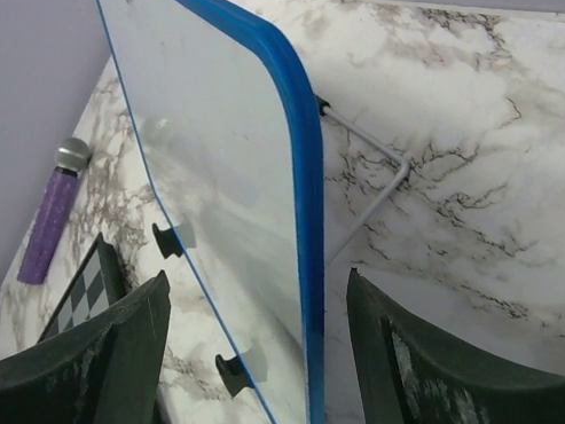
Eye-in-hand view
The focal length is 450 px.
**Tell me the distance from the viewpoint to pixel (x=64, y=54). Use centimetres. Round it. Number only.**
84

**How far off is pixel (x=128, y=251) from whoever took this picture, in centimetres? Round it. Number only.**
50

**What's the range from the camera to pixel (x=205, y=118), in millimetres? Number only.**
154

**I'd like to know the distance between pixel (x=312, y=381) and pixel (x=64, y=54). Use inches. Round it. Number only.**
35

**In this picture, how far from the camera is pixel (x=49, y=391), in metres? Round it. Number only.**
0.07

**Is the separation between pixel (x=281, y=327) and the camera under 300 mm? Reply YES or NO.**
YES

